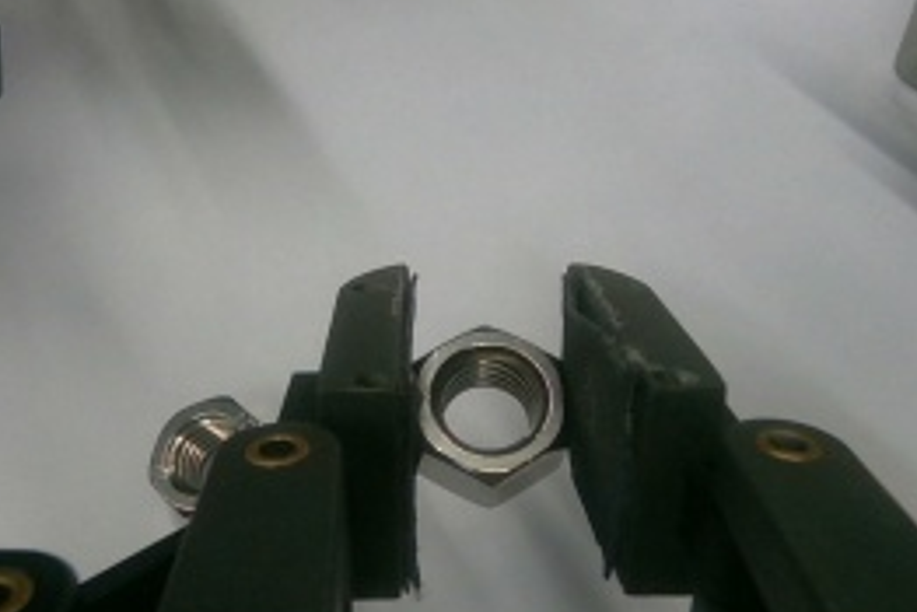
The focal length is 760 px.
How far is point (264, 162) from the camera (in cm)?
18.2
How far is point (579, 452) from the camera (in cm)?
9.5
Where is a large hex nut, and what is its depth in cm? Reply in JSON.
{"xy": [488, 358], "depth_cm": 9.9}
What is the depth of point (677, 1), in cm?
17.6
